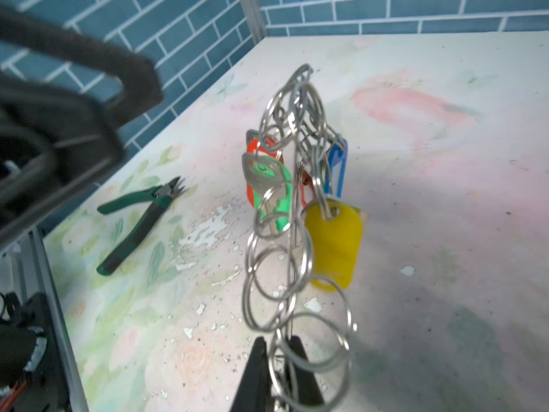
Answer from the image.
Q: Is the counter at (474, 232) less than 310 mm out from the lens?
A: Yes
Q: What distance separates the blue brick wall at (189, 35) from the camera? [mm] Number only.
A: 585
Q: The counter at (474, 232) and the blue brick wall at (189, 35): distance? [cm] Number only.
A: 68
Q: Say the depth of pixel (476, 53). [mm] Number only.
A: 354
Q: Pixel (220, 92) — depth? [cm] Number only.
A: 56
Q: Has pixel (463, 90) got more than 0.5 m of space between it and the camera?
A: No
